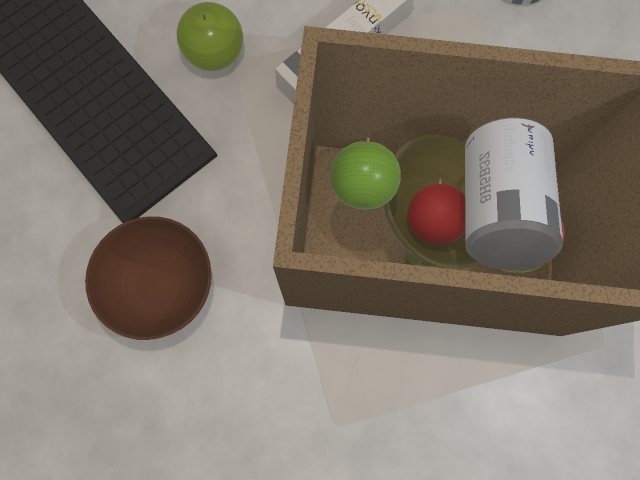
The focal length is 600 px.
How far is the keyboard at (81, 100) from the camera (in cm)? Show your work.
Physical size ~ 13.0 cm
Edge pixels: (46, 129), (133, 58)
Apparent size = sqrt((133 - 46)**2 + (129 - 58)**2) = 112 px
Depth = focal length * physical size / apparent size = 600 * 13.0 / 112 = 69.6 cm
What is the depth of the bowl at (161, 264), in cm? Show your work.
Physical size ~ 12.7 cm
Edge pixels: (103, 323), (193, 233)
Apparent size = sqrt((193 - 103)**2 + (323 - 233)**2) = 127 px
Depth = focal length * physical size / apparent size = 600 * 12.7 / 127 = 60.0 cm
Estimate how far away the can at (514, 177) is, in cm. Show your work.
Physical size ~ 12.6 cm
Edge pixels: (514, 117), (514, 269)
Apparent size = 269 - 117 = 152 px
Depth = focal length * physical size / apparent size = 600 * 12.6 / 152 = 49.7 cm
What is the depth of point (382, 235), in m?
0.67
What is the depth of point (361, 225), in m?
0.67
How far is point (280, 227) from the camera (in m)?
0.45
